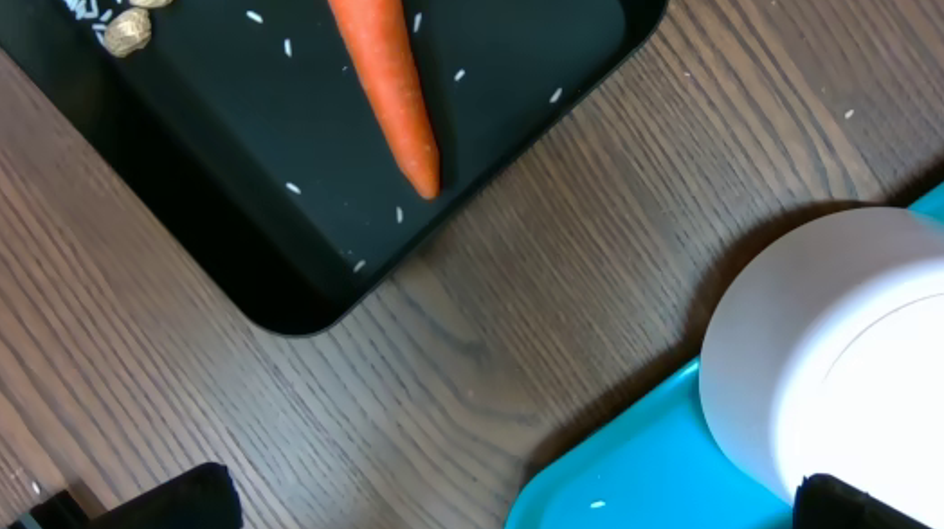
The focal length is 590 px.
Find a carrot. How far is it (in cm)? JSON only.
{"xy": [384, 49], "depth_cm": 20.8}
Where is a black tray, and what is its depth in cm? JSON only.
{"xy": [220, 119], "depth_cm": 23.7}
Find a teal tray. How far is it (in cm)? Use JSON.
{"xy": [642, 515], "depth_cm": 24.5}
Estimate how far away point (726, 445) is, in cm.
21.5
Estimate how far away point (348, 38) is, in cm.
20.9
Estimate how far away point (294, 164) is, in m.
0.237
